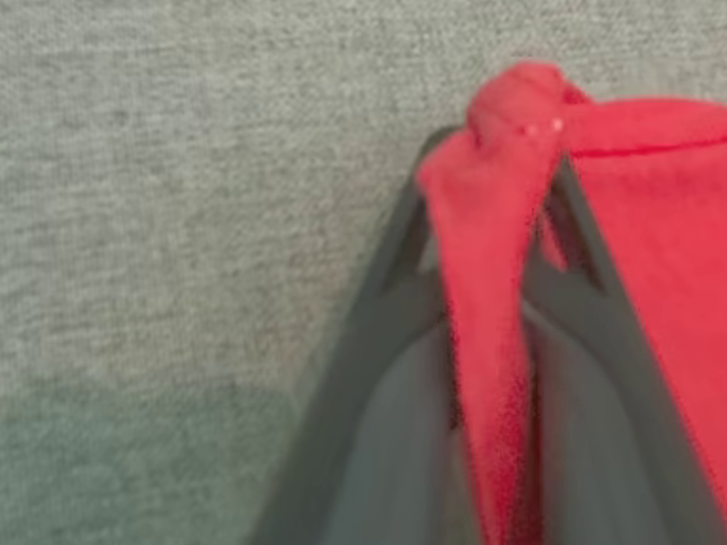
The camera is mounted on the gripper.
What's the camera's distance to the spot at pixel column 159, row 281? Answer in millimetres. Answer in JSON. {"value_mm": 110}
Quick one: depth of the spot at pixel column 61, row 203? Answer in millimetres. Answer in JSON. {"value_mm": 109}
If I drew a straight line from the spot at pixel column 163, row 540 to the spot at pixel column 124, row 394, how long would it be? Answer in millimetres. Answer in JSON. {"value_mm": 16}
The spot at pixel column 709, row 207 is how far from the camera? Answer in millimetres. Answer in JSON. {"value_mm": 120}
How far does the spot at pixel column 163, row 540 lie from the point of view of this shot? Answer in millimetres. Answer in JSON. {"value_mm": 107}
